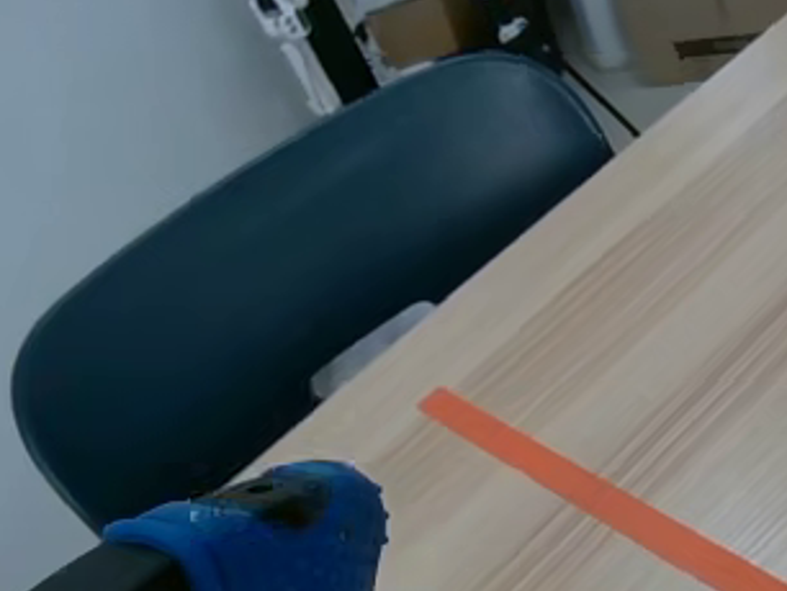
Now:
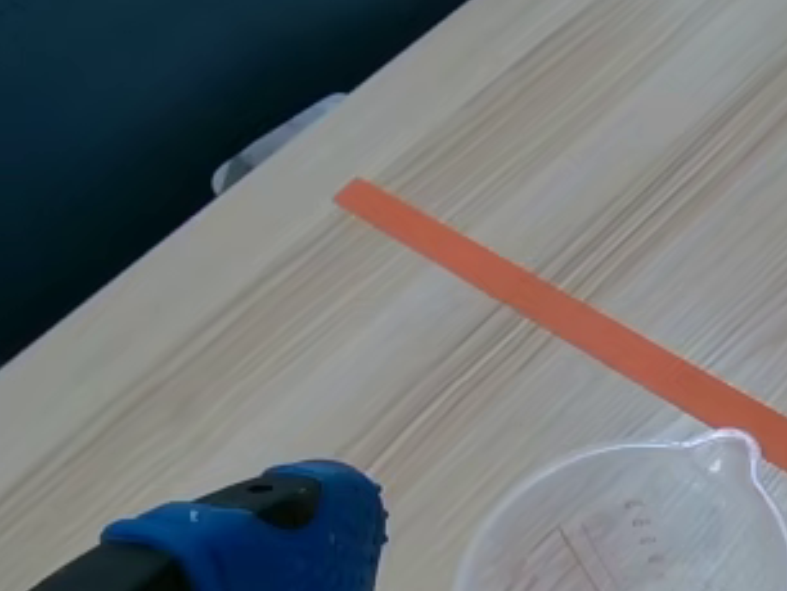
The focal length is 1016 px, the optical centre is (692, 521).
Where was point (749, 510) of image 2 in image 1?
out of view
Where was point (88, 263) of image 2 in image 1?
[204, 464]
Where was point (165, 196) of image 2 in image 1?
[263, 403]
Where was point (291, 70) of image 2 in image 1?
[381, 288]
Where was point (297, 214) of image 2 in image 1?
[386, 421]
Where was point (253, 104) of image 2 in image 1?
[347, 318]
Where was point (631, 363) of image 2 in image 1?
[682, 554]
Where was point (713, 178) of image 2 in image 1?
[753, 381]
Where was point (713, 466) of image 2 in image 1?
out of view
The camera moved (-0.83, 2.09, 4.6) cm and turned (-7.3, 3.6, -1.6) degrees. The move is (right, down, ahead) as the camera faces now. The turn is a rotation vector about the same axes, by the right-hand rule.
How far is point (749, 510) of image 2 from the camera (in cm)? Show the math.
Same point in image 1: out of view, so can't triangulate
Depth ≈ 27.8 cm
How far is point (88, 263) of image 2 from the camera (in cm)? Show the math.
Same point in image 1: (204, 464)
Lens distortion: too large to triangulate
Depth ≈ 57.4 cm
